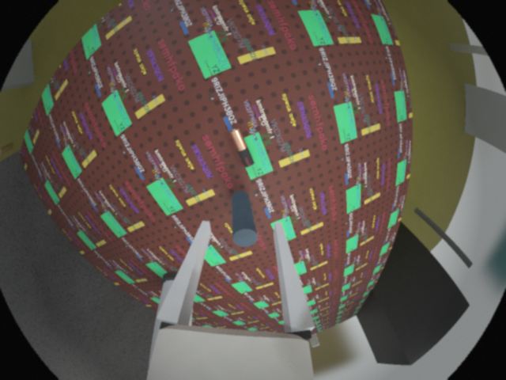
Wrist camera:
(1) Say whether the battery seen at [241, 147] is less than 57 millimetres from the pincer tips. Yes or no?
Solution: no
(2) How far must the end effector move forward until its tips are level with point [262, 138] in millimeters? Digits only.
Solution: 92
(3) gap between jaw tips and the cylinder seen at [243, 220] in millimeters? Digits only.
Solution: 22
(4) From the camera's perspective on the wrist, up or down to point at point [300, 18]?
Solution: up
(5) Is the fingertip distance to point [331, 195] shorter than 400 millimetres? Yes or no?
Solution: yes
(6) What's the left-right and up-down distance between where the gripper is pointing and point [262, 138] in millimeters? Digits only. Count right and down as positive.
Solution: (+23, -70)
